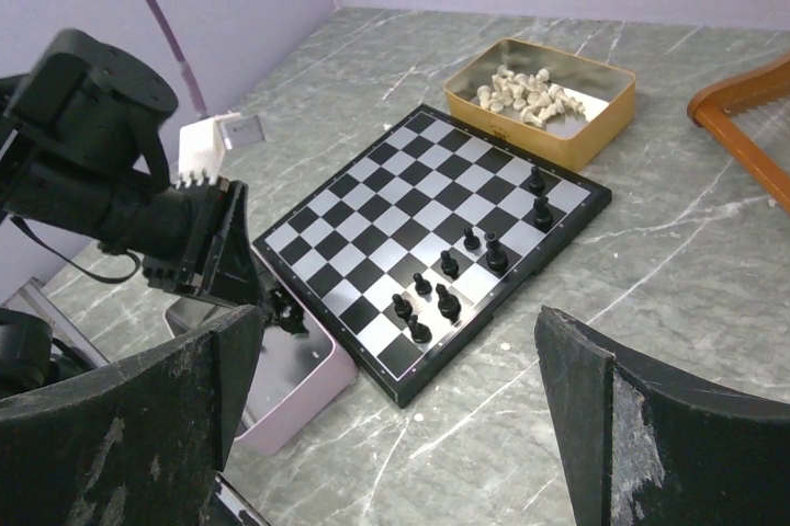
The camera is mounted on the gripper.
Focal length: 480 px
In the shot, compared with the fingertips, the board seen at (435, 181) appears higher.
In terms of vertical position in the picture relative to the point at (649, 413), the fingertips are further up.
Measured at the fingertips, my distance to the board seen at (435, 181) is 39 cm.
